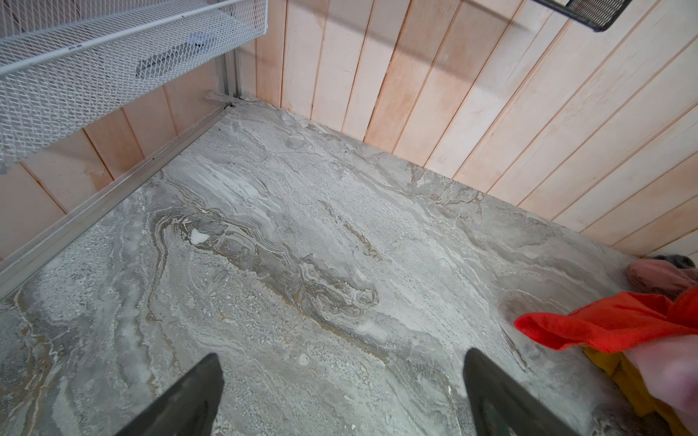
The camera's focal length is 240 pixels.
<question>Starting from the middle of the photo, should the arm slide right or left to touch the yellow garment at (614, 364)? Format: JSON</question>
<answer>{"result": "right"}</answer>
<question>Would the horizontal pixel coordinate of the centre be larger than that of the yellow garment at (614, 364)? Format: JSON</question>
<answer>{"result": "no"}</answer>
